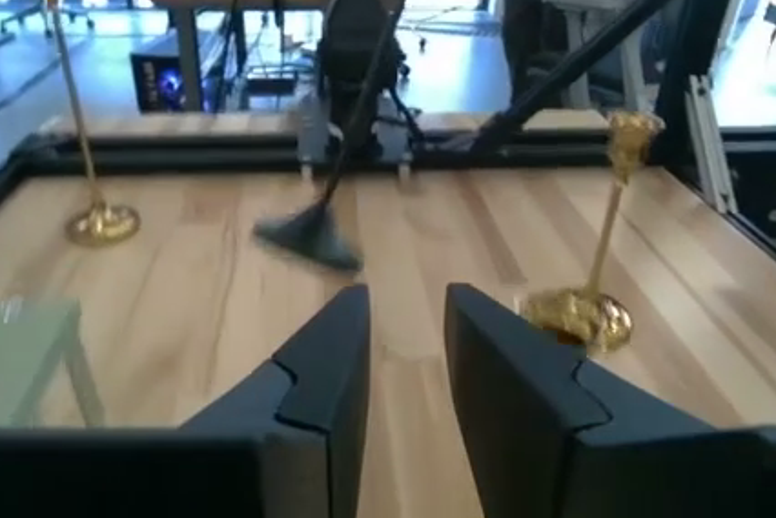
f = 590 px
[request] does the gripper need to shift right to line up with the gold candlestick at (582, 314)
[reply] Yes.
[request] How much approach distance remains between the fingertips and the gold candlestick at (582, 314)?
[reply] Around 30.3 centimetres to go.
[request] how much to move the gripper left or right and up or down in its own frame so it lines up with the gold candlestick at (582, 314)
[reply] It's 16.2 centimetres to the right and 17.3 centimetres down in the gripper's frame.
